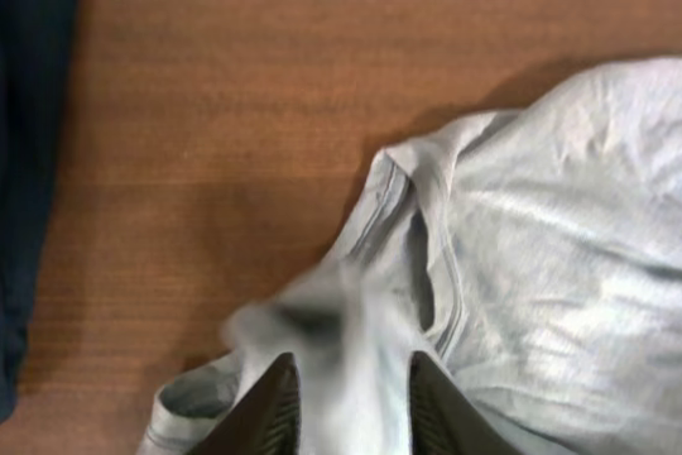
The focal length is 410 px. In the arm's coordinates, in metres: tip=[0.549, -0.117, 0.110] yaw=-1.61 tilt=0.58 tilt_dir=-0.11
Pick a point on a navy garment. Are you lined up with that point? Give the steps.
Navy garment: pixel (11, 33)
Where the gripper would land: (344, 324)
Offset right in the picture ≈ -0.160 m
Offset up in the picture ≈ 0.136 m
Picture right, in the arm's axes = (cos(yaw), sin(yaw)) = (cos(-1.61), sin(-1.61)) = (-0.039, -0.999)
Picture up, in the arm's axes = (-sin(yaw), cos(yaw)) = (0.999, -0.039)
Move = offset right · picture right + offset up · picture up = -0.160 · (-0.039, -0.999) + 0.136 · (0.999, -0.039) = (0.142, 0.155) m
Goal = tip + move = (0.549, -0.117) + (0.142, 0.155) = (0.691, 0.038) m
Distance to move = √(0.142² + 0.155²) = 0.210 m
Lined up (within 0.02 m)? 0.210 ≥ 0.02, so no
